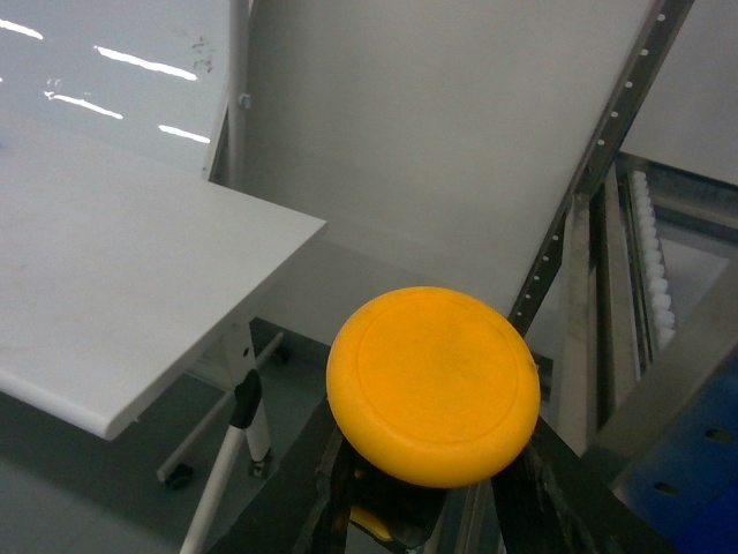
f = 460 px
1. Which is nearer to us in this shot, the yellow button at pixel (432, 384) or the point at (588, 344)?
The yellow button at pixel (432, 384)
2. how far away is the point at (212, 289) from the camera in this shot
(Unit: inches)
23.6 inches
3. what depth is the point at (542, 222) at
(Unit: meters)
1.026 meters
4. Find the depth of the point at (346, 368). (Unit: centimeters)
7.4 centimeters
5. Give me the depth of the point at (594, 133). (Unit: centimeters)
78.2 centimeters
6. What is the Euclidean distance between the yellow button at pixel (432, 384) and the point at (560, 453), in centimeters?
2.2 centimeters
